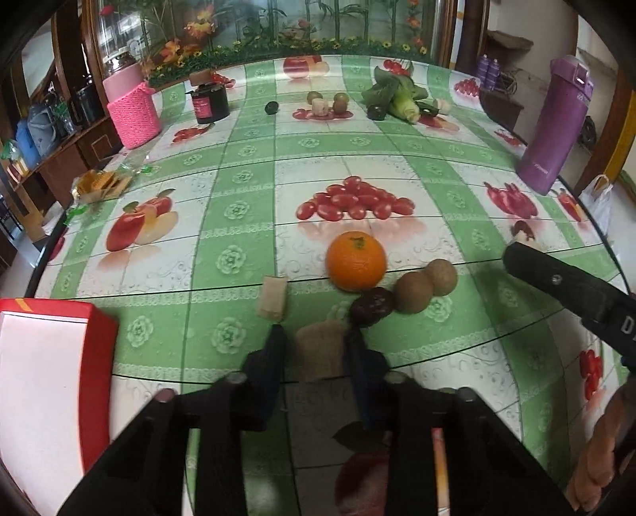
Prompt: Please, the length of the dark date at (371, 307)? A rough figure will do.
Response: about 3cm

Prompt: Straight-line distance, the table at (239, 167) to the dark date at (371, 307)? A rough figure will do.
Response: about 19cm

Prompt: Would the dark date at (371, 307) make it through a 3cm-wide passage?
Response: yes

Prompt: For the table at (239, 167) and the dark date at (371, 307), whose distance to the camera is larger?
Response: the table

